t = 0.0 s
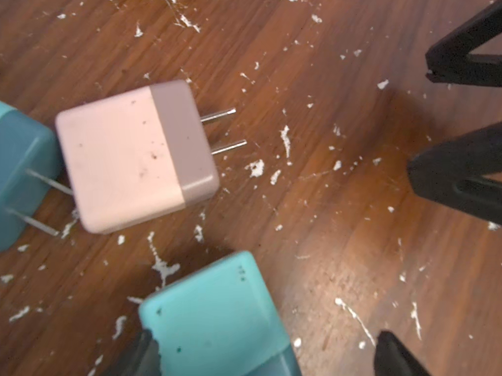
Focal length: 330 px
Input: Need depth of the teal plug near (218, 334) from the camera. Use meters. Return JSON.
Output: {"answer_m": 0.10}
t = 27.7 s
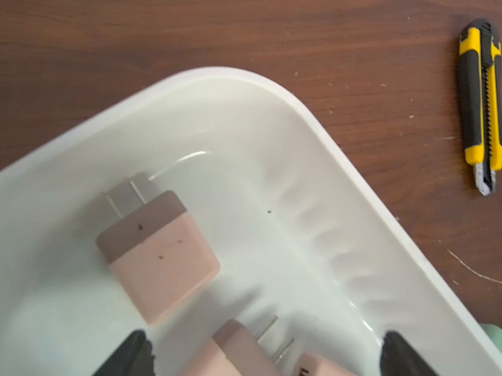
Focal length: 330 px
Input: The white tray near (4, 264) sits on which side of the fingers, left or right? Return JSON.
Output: {"answer": "left"}
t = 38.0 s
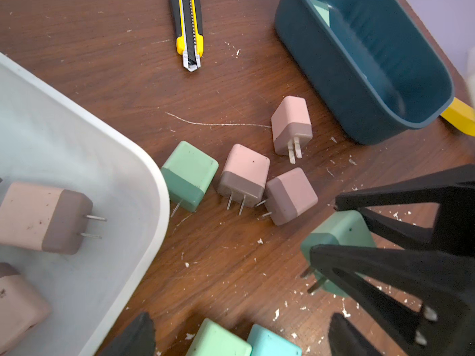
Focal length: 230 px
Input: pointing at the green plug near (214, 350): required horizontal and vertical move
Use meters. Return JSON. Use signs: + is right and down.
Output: {"right_m": -0.02, "down_m": 0.08}
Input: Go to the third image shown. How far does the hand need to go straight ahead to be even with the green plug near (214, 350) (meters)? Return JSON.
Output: {"answer_m": 0.03}
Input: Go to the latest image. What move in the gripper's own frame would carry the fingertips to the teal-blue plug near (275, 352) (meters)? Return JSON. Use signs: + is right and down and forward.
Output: {"right_m": 0.03, "down_m": 0.10, "forward_m": 0.04}
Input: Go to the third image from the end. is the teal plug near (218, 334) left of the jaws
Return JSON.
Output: {"answer": true}
